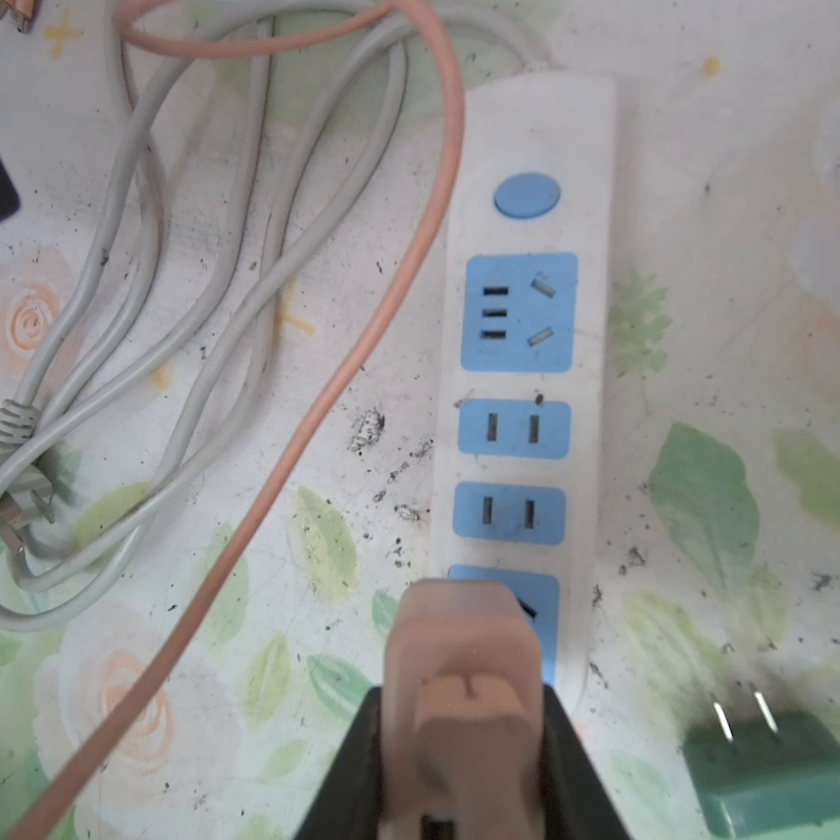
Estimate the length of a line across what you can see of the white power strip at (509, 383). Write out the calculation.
True size ≈ 5.0 cm
Edges: (438, 380), (603, 388)
Size in the image = √((603 - 438)² + (388 - 380)²) = 165 px
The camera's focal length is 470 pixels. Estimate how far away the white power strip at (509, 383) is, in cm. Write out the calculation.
Distance from the camera = focal length · true size / size in the image = 470 · 5.0 / 165 = 14.2 cm
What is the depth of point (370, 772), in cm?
7.2
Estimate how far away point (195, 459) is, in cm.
17.9
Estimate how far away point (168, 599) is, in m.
0.207
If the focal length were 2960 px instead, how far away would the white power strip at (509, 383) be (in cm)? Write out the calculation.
Distance from the camera = focal length · true size / size in the image = 2960 · 5.0 / 165 = 89.7 cm
